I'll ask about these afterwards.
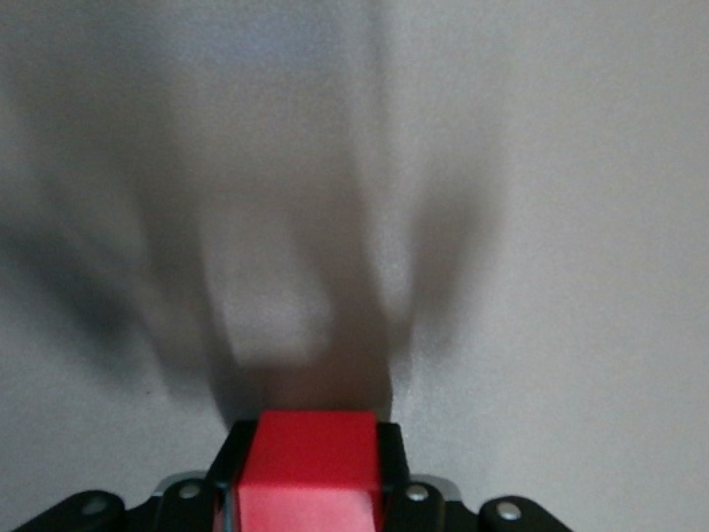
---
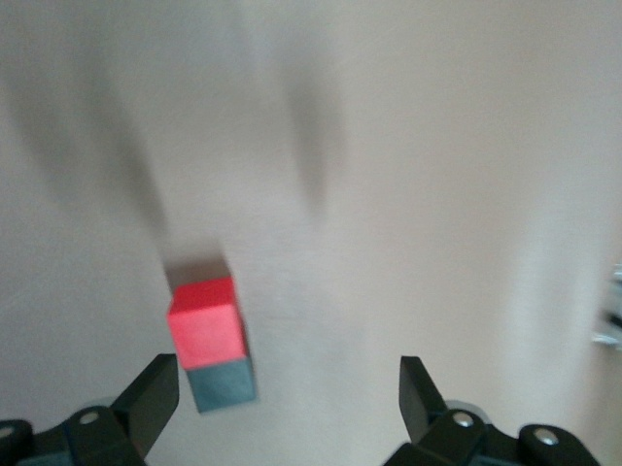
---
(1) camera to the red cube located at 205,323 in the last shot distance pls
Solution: 174mm
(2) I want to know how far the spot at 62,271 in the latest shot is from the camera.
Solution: 199mm
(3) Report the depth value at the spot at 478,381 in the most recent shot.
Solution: 290mm
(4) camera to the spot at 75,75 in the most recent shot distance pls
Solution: 171mm
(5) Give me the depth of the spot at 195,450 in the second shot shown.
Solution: 259mm
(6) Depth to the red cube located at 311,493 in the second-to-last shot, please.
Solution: 119mm
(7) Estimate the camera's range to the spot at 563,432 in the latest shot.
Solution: 95mm
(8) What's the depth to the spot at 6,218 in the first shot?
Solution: 129mm
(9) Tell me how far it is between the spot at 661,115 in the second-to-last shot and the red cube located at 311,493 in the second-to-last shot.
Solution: 125mm
